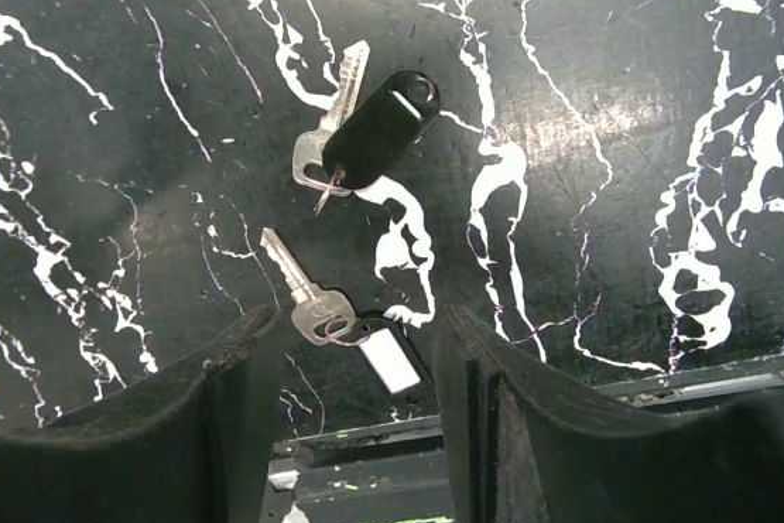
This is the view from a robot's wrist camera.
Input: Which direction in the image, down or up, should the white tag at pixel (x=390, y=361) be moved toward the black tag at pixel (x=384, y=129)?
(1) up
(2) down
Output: (1) up
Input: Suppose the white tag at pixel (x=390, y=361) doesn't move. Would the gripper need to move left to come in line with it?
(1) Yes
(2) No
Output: (2) No
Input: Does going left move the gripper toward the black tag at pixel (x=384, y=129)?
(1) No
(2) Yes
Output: (1) No
